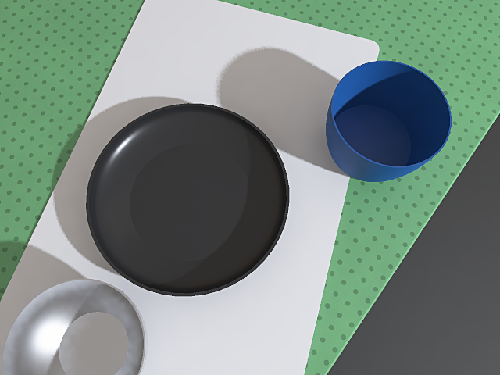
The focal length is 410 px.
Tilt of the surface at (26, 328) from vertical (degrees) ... 17
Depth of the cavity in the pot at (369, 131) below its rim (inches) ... 2.3
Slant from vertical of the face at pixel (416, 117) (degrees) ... 12
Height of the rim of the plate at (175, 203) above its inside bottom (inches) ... 0.9
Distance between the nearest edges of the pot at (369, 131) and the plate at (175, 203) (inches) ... 1.8
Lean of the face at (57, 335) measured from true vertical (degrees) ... 50
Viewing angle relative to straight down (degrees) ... 19
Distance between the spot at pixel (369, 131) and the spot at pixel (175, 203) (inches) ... 7.9
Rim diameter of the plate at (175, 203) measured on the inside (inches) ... 6.7
